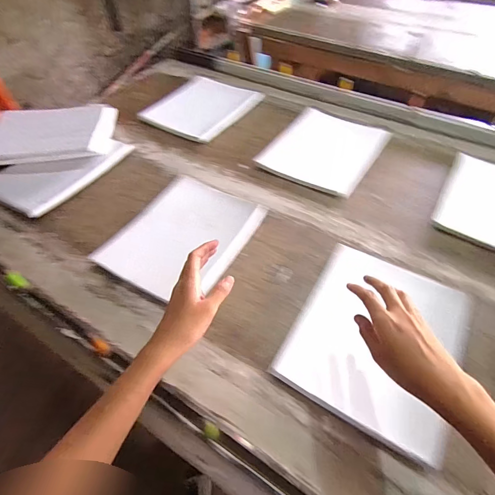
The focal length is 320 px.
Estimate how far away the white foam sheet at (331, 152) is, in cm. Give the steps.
Opposite edges: (254, 162), (390, 133)
True size ≈ 33.7 cm
Size in pixels = √((390 − 254)² + (162 − 133)²) = 139 px
Distance from the camera = focal length × true size / size in pixels = 320 × 33.7 / 139 = 77.6 cm
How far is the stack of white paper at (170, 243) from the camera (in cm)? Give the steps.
Opposite edges: (213, 187), (139, 288)
True size ≈ 23.9 cm
Size in pixels = √((213 − 139)² + (288 − 187)²) = 125 px
Distance from the camera = focal length × true size / size in pixels = 320 × 23.9 / 125 = 61.2 cm
